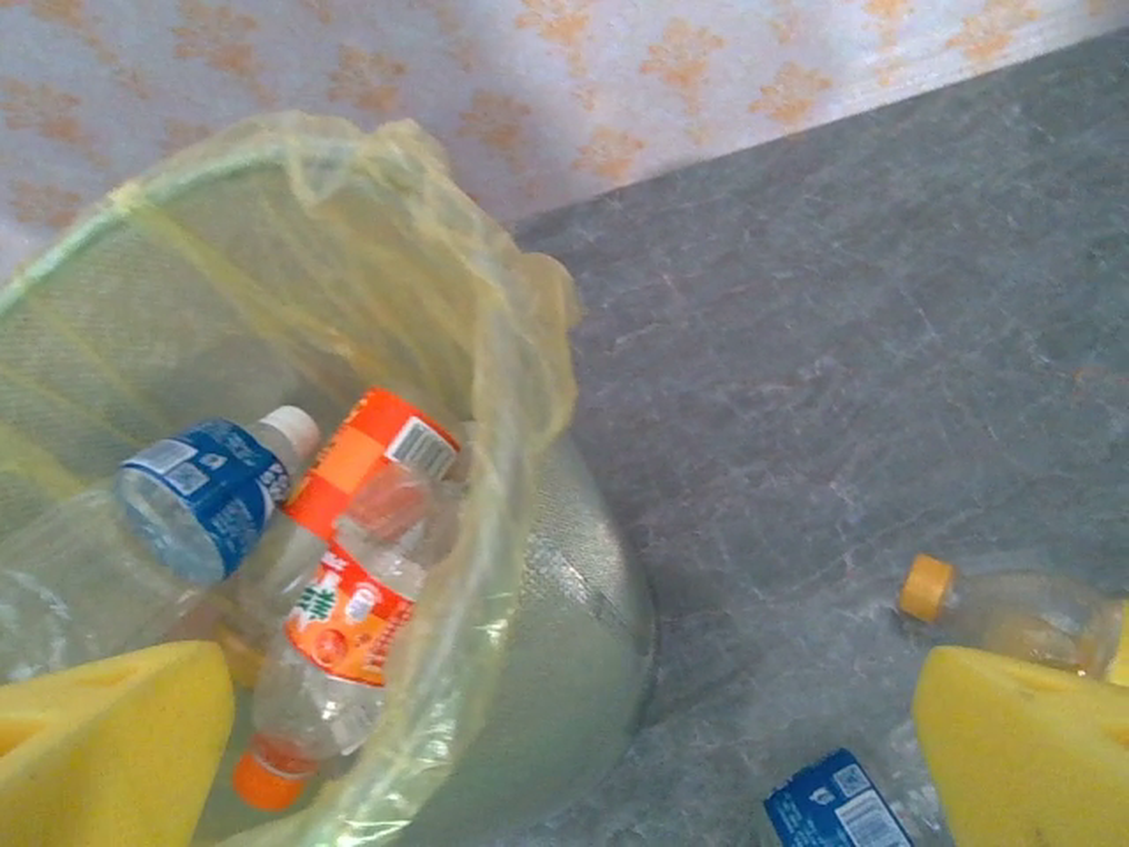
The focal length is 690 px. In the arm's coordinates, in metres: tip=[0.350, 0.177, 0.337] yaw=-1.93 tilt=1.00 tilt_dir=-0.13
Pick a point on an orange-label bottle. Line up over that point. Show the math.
Orange-label bottle: pixel (346, 618)
Going straight down, the gripper lands at: (779, 767)
Error right in the image: about -0.146 m
Error up in the image: about 0.049 m
Image right, in the arm's axes = (cos(yaw), sin(yaw)) = (cos(-1.93), sin(-1.93)) = (-0.352, -0.936)
Image up, in the arm's axes = (-sin(yaw), cos(yaw)) = (0.936, -0.352)
Move = error right * image right + error up * image up = -0.146 * (-0.352, -0.936) + 0.049 * (0.936, -0.352) = (0.097, 0.119) m
Goal = tip + move = (0.350, 0.177) + (0.097, 0.119) = (0.447, 0.296) m
Distance to move = sqrt(0.097^2 + 0.119^2) = 0.154 m
Already lined up (within 0.02 m)? 0.154 >= 0.02, so no
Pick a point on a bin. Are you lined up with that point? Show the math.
Bin: pixel (304, 260)
Going straight down, the gripper lands at: (779, 767)
Error right in the image: about -0.148 m
Error up in the image: about 0.185 m
Image right, in the arm's axes = (cos(yaw), sin(yaw)) = (cos(-1.93), sin(-1.93)) = (-0.352, -0.936)
Image up, in the arm's axes = (-sin(yaw), cos(yaw)) = (0.936, -0.352)
Move = error right * image right + error up * image up = -0.148 * (-0.352, -0.936) + 0.185 * (0.936, -0.352) = (0.225, 0.073) m
Goal = tip + move = (0.350, 0.177) + (0.225, 0.073) = (0.575, 0.250) m
Distance to move = sqrt(0.225^2 + 0.073^2) = 0.237 m
Lined up (within 0.02 m)? 0.237 >= 0.02, so no
